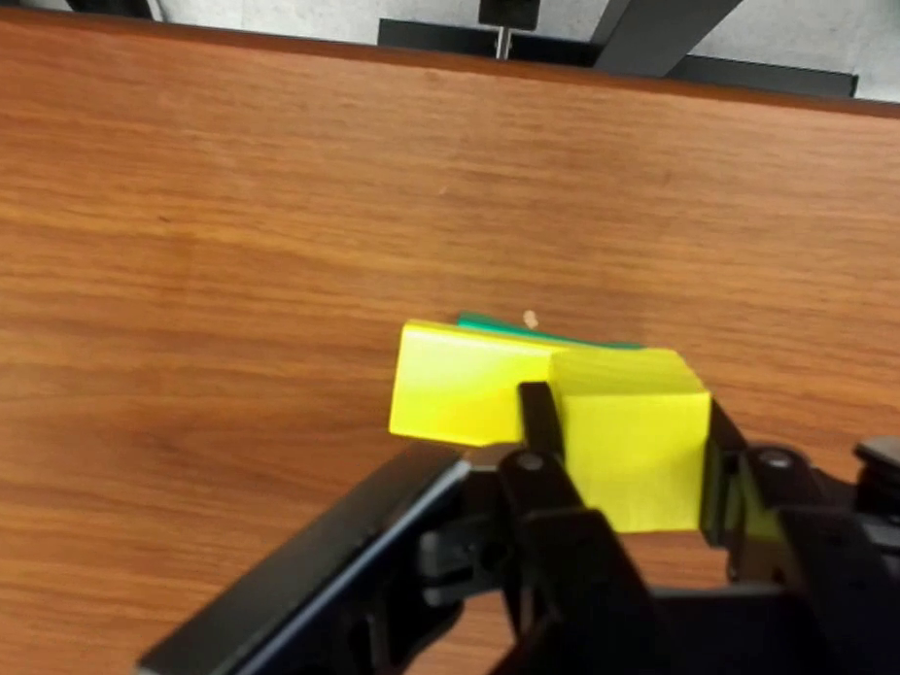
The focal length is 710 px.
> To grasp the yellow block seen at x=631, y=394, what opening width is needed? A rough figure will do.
It measures about 3 centimetres.
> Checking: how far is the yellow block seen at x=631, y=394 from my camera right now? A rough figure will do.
The camera is 14 centimetres from the yellow block seen at x=631, y=394.
